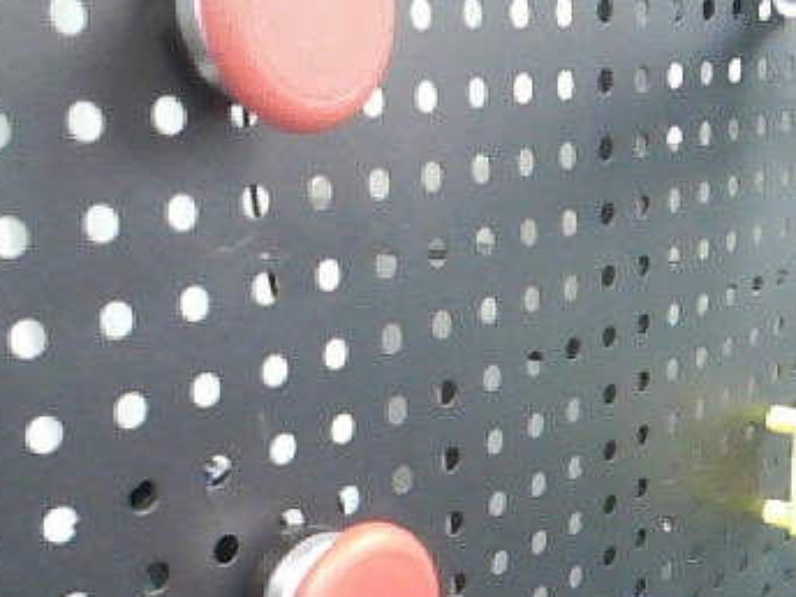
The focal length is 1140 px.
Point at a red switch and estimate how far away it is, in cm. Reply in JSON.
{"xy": [285, 33], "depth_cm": 18.3}
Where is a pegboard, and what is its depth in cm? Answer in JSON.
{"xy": [91, 329], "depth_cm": 19.4}
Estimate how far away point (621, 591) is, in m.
0.334
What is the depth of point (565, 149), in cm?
28.0
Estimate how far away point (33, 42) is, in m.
0.179
